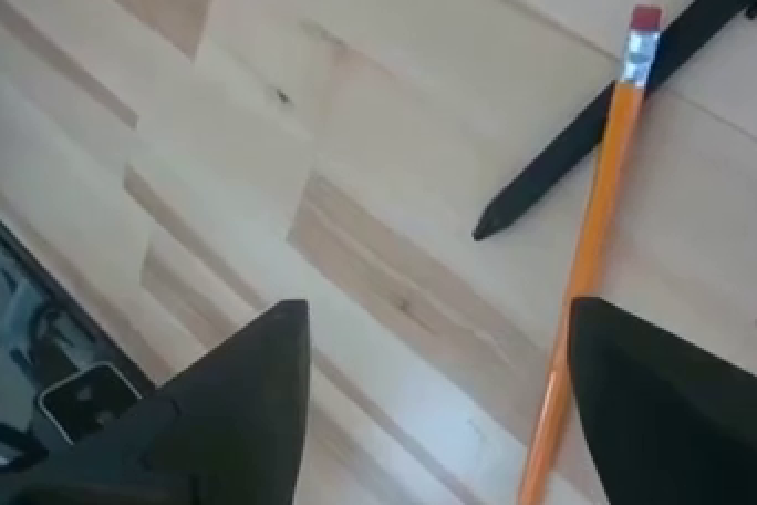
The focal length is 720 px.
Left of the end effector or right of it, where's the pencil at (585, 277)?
Right
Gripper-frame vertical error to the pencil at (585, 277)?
Down by 4.2 cm
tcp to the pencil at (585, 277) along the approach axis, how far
Around 9.8 cm
